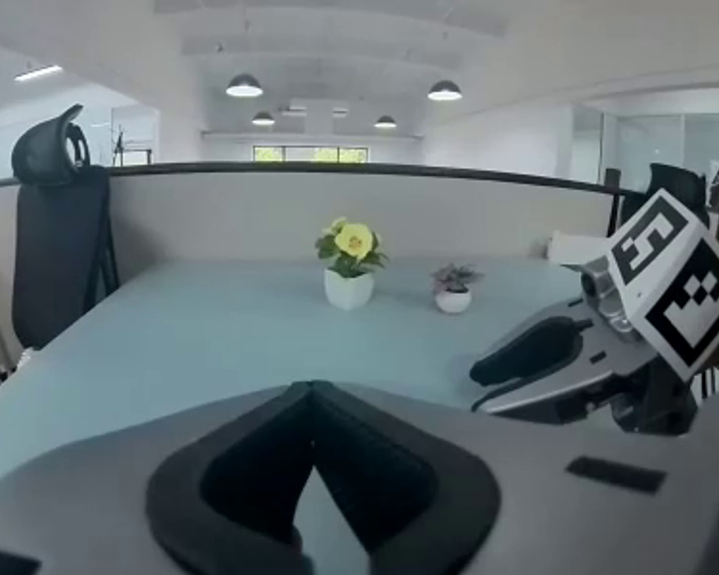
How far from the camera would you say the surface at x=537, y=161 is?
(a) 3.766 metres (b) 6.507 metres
a
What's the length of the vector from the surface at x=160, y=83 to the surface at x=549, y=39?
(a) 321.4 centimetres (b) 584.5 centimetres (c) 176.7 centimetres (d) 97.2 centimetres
b
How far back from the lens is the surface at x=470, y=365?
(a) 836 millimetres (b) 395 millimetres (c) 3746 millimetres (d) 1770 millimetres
b
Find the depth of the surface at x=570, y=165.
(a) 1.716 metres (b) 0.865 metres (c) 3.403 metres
c
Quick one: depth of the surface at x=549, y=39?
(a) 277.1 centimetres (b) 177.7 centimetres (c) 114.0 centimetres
a
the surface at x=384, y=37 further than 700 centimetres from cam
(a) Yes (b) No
b
